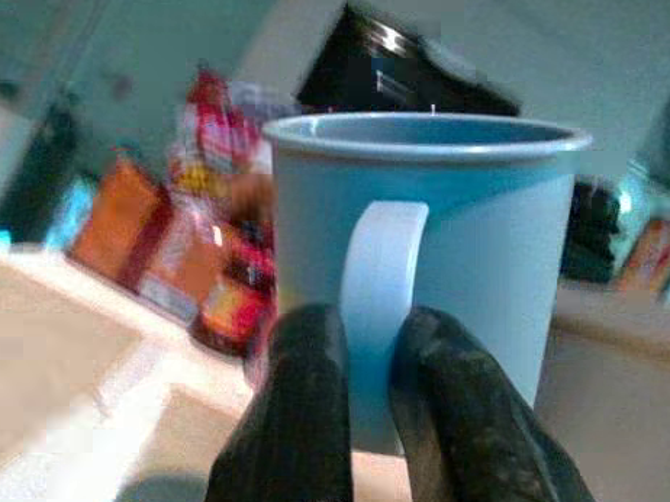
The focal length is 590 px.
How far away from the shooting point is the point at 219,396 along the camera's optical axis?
431mm

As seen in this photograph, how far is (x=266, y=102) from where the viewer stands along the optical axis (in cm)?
65.8

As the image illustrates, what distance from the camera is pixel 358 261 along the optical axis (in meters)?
0.101

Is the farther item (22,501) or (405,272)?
(22,501)

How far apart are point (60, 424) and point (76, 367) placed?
86 millimetres

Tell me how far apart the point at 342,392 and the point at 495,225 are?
0.219 ft

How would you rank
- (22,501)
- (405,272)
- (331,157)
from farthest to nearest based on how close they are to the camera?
(22,501) → (331,157) → (405,272)

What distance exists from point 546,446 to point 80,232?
62.1 cm

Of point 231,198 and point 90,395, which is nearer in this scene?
point 90,395

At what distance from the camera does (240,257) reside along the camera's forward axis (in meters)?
0.568

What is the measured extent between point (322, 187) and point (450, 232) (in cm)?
2.9

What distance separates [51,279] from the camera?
0.504m

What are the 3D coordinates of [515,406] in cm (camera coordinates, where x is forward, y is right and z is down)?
(6.7, 2.1, 1.8)

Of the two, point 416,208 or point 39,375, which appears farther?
point 39,375

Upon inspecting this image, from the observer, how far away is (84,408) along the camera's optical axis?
0.290 meters

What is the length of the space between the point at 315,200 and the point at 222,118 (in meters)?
0.516

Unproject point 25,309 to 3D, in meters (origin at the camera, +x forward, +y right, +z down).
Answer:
(0.391, -0.210, 0.040)

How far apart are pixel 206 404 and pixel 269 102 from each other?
0.377 m

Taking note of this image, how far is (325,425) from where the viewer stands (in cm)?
6.3

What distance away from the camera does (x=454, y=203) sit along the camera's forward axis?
0.119 meters

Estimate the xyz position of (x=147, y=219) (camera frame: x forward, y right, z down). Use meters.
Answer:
(0.605, -0.194, -0.032)

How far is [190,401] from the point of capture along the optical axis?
0.391 meters

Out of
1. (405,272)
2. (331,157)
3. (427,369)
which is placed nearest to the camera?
(427,369)
